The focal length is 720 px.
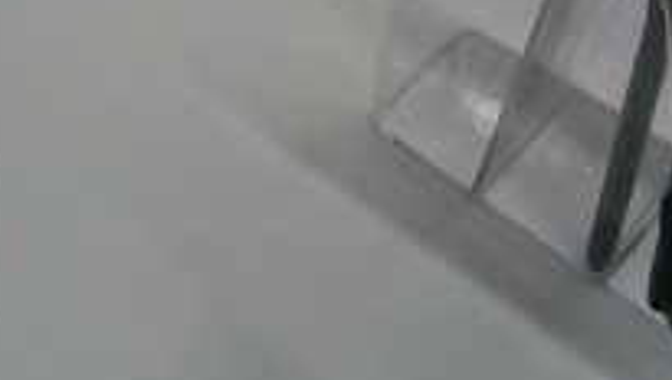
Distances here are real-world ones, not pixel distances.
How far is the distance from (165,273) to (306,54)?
0.094m

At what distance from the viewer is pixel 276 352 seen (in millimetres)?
199

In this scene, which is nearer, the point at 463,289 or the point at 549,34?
the point at 549,34

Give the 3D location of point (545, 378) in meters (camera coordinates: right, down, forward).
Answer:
(0.054, 0.049, 0.199)

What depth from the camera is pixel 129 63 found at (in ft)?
0.814

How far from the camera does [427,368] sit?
0.653 feet

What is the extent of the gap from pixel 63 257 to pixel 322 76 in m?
0.105

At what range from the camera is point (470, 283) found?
0.694ft

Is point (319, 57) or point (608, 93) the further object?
point (319, 57)

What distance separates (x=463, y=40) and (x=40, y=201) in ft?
0.454

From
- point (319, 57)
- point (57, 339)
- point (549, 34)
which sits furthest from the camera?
point (319, 57)

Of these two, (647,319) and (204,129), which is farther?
(204,129)

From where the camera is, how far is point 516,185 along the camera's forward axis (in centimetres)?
20.8

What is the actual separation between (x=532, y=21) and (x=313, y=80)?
0.340 ft

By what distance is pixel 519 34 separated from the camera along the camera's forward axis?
0.160m

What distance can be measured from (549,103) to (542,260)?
0.197ft

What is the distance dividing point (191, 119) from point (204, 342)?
77 mm

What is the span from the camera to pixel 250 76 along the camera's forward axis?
24.7 centimetres

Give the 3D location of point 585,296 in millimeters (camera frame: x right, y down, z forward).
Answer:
(68, 29, 211)

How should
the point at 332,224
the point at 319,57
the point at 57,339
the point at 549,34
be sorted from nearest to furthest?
the point at 549,34
the point at 57,339
the point at 332,224
the point at 319,57

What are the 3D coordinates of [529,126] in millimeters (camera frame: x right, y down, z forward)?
(47, -16, 182)

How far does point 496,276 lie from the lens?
21.3 centimetres

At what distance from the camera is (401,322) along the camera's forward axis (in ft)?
0.672
